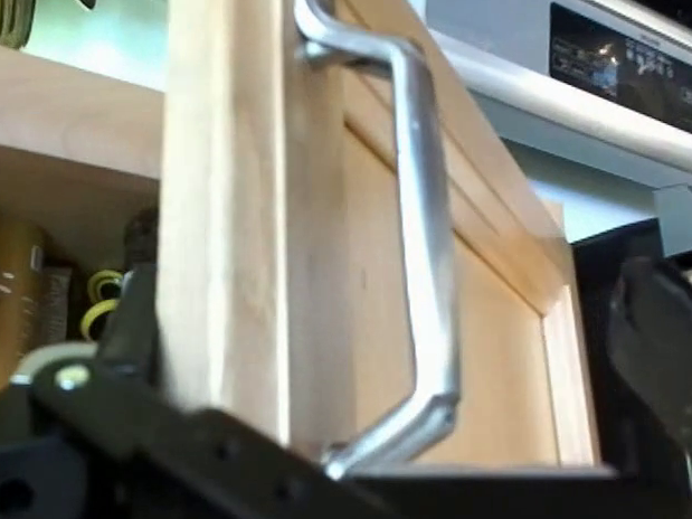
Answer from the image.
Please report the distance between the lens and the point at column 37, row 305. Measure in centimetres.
Roughly 38.8 cm.
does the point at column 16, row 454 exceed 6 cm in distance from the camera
Yes.
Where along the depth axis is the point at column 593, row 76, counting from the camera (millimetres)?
Roughly 856 mm.
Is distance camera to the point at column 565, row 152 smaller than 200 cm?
Yes.
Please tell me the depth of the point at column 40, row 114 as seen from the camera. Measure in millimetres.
Roughly 308 mm.
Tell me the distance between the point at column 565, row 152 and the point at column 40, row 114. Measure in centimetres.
Roughly 66.0 cm.
